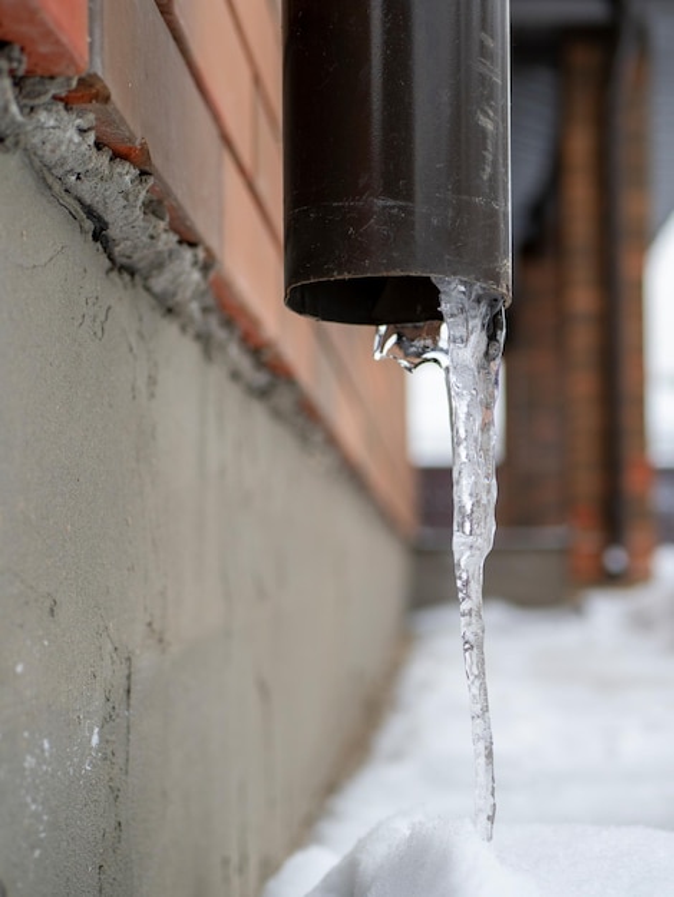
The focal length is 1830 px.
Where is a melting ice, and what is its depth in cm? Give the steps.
Location: (469, 472)
Edge pixels: (452, 278), (491, 837)
Apparent size = √((491 - 452)² + (837 - 278)²) = 560 px
Real size ≈ 24.5 cm
Depth = focal length · real size / apparent size = 1830 · 24.5 / 560 = 80.1 cm
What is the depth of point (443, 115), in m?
0.774
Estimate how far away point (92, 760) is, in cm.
76.5
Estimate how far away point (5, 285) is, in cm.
72.9
